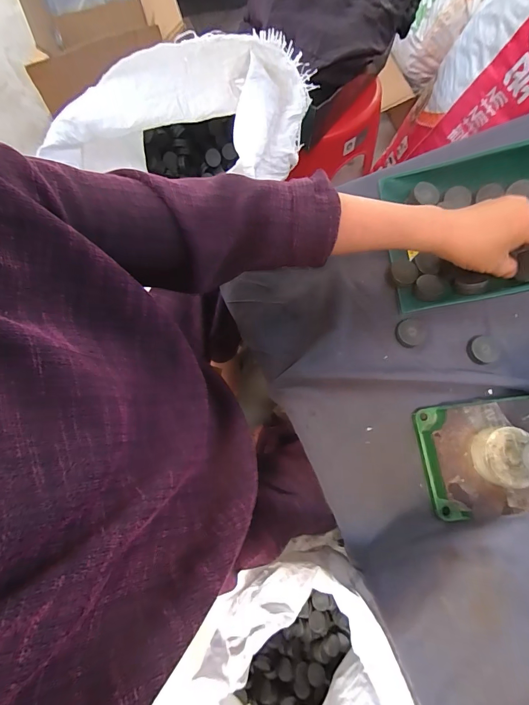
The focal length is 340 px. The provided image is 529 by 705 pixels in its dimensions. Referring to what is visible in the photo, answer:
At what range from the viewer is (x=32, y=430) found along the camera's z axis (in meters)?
0.177

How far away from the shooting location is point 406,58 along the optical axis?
0.957 m

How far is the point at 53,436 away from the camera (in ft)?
0.600

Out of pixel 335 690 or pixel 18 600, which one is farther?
pixel 335 690

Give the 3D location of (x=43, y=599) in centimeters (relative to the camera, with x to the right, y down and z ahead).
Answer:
(-9.8, 11.0, 15.0)

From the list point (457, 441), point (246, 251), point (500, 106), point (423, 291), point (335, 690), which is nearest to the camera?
point (246, 251)

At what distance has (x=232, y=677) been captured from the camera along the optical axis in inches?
15.14

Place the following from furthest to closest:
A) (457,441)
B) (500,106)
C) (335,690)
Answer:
(500,106)
(335,690)
(457,441)

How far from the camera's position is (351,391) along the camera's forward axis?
0.386m

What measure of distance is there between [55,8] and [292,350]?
1254 mm

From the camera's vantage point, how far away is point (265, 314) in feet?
1.352

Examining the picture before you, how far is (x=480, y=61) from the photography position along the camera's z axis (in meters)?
0.650

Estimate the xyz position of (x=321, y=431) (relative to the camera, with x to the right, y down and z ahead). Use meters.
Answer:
(0.065, 0.090, 0.382)

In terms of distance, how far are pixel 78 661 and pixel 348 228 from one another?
0.372 meters

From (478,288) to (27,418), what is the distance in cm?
42.5

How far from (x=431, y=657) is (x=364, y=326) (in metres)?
0.343

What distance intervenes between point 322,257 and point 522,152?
281mm

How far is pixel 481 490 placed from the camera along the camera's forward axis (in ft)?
1.107

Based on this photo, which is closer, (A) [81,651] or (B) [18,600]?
(B) [18,600]

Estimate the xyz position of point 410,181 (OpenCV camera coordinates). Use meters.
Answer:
(0.186, -0.217, 0.429)

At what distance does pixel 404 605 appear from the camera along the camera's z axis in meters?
0.339

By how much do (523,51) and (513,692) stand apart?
3.009ft

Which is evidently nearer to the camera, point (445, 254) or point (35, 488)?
point (35, 488)
